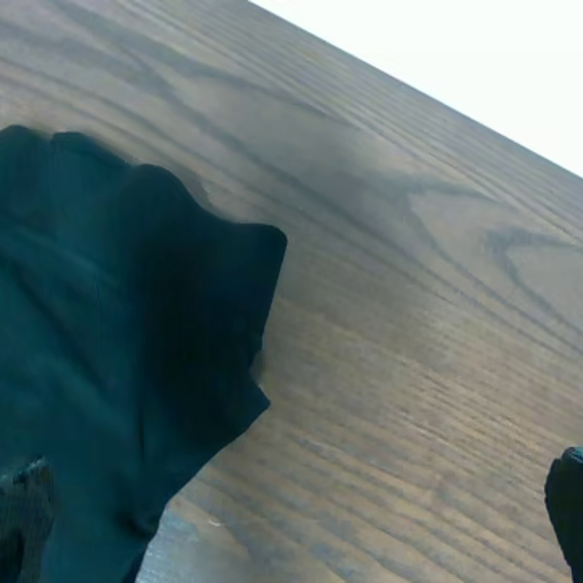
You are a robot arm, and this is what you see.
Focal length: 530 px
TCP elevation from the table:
0.208 m.
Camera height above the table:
0.305 m.
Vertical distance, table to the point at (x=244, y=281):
0.040 m.
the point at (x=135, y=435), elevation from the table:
0.042 m.
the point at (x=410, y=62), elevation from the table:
0.021 m.
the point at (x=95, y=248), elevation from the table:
0.052 m.
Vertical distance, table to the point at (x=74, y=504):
0.043 m.
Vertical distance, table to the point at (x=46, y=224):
0.049 m.
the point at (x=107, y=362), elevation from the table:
0.048 m.
